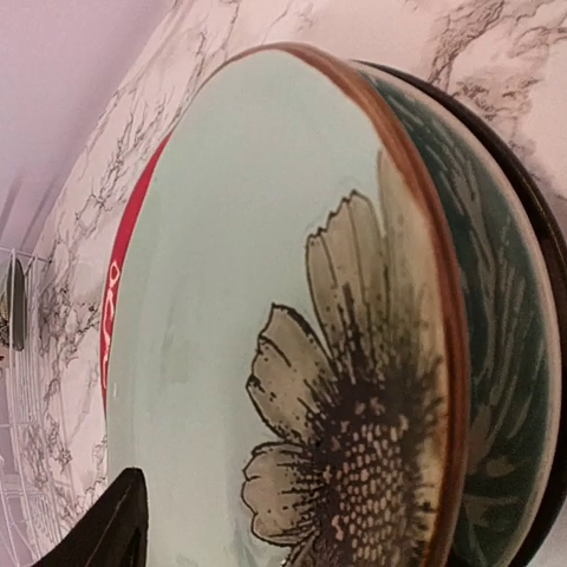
1. Find the distance between the plate seen at [516, 386] and the camera. I need it in inches. Answer in JSON.
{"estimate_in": 2.6}
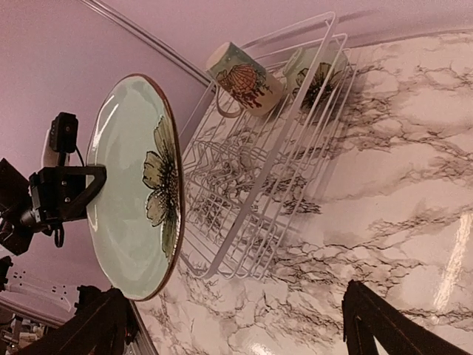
2. Find the distance between the cream dark-rimmed plate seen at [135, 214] and the camera. I need it in inches. Answer in JSON.
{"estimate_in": 8.2}
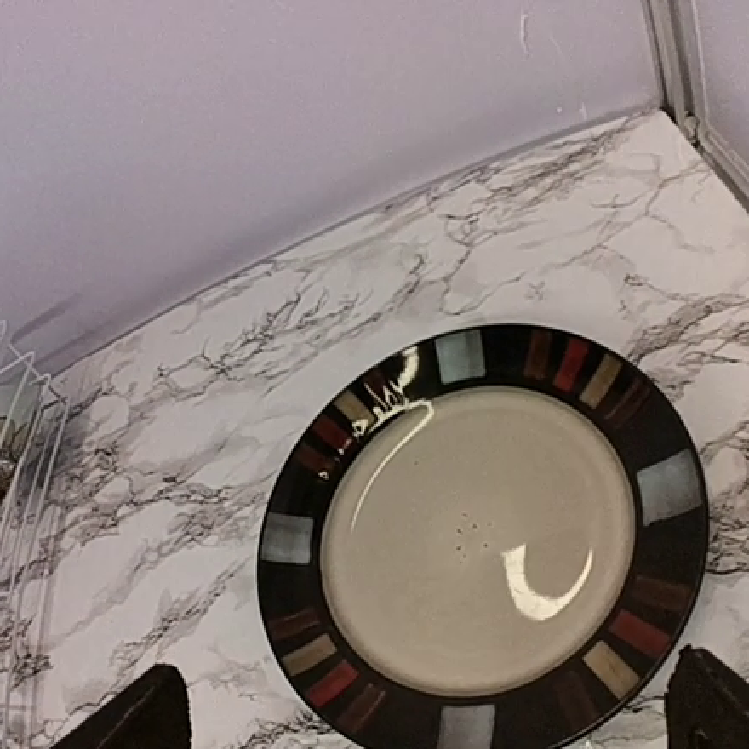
3. Find the distance between the plate seen at [484, 545] and the camera. I need it in inches. Answer in JSON.
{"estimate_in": 10.7}
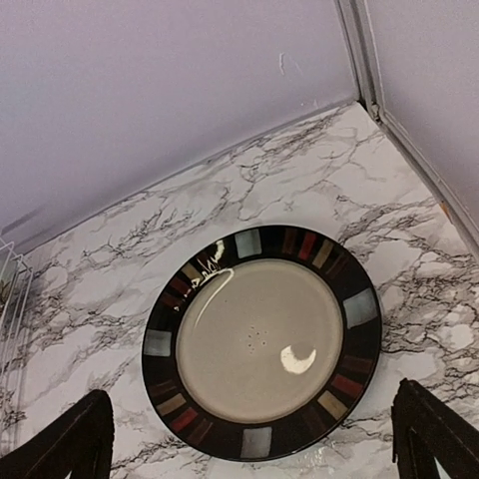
4. Find the distance between the plate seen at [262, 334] and the camera. I need it in inches. Answer in JSON.
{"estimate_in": 11.8}
